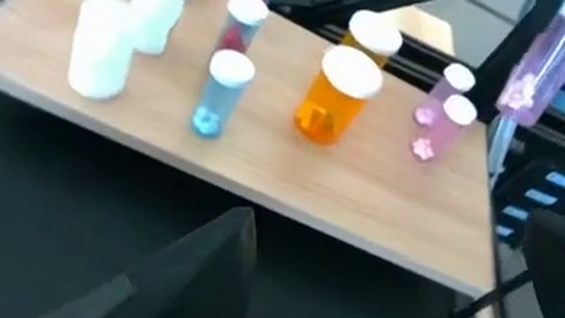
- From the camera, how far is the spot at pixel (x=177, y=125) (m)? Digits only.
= 0.359
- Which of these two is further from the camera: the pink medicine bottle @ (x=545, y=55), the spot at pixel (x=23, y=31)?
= spot at pixel (x=23, y=31)
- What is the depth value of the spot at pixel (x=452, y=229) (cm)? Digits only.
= 40.3
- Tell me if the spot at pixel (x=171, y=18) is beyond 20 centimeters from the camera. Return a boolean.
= true
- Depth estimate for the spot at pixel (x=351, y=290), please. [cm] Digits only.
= 39.0
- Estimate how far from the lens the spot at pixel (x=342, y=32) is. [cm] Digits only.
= 52.7
